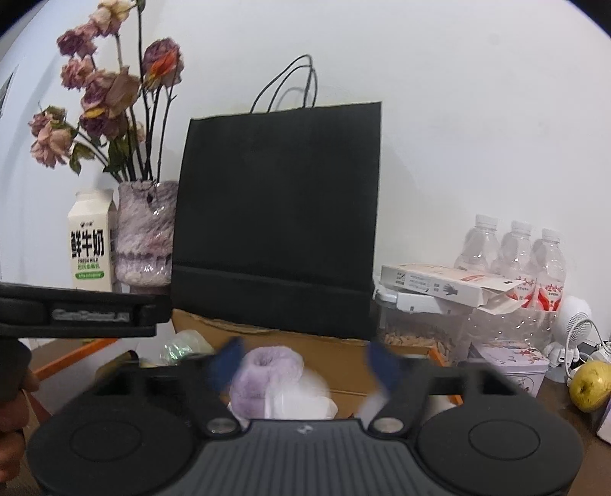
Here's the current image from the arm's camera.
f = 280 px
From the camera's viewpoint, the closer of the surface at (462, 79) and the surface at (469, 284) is the surface at (469, 284).
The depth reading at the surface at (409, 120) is 34.7 cm.
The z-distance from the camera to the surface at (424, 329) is 29.3 cm.
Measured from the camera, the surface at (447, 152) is 34.3 cm away.
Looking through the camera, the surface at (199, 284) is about 33.3 cm away.
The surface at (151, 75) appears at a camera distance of 18.7 cm.
